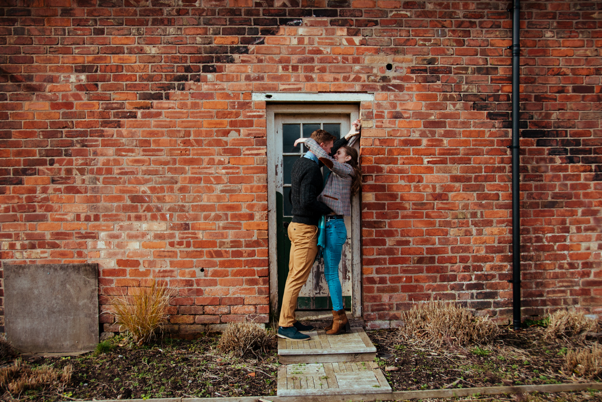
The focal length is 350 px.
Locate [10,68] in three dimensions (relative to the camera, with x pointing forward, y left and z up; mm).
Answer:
(3723, 3112, 1423)

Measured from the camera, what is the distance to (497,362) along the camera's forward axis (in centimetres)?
322

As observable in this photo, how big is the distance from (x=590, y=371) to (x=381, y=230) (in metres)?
2.14

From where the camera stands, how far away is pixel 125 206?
3.78m

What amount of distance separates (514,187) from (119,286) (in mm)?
4492

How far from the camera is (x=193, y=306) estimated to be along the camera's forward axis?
3807mm

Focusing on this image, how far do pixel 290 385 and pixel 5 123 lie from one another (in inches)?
156

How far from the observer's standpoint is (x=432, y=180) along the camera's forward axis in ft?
12.9

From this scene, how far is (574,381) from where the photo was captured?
2928 millimetres

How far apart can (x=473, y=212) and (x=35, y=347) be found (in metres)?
4.98

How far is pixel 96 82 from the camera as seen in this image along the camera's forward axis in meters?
3.77

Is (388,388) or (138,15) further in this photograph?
(138,15)

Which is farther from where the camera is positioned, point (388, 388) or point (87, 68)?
point (87, 68)

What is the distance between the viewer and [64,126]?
375 centimetres

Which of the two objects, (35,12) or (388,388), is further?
(35,12)

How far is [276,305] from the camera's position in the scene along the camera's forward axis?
3.99 m

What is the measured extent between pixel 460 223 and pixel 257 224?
230cm

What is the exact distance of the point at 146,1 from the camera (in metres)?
3.76

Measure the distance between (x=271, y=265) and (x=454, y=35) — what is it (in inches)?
131

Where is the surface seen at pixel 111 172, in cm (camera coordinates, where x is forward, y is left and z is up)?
(377, 206, 31)

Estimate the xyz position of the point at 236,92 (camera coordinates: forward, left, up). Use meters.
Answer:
(3.81, 0.71, 1.19)
